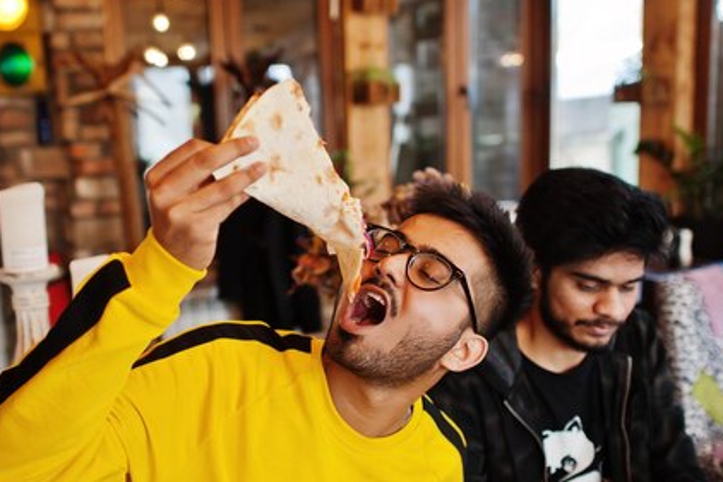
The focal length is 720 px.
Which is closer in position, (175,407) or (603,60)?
(175,407)

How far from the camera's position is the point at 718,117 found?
460 centimetres

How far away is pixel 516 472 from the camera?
161cm

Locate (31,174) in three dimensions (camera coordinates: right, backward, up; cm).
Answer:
(-192, -413, 39)

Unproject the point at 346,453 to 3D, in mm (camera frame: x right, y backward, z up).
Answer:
(-24, -1159, -345)

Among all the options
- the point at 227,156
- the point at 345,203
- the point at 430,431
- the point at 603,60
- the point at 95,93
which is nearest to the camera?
the point at 227,156

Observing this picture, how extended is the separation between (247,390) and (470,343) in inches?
15.9

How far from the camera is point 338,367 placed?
121 centimetres

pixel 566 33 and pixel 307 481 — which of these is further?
pixel 566 33

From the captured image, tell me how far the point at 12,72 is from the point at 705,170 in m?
3.92

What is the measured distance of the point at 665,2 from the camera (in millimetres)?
4566

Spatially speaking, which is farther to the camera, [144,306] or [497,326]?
[497,326]

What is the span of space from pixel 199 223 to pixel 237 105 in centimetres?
388

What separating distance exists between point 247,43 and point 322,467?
13.3 feet

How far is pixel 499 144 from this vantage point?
5.55 m

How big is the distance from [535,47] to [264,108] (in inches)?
193

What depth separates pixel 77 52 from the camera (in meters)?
3.82

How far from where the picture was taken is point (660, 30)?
4.60 metres

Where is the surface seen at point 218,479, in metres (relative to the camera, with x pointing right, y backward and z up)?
(-0.22, -1.09, -0.37)

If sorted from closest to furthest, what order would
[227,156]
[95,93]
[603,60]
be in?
[227,156] < [95,93] < [603,60]

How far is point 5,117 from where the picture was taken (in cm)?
404

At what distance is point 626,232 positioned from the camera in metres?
1.67

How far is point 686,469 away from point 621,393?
227 mm
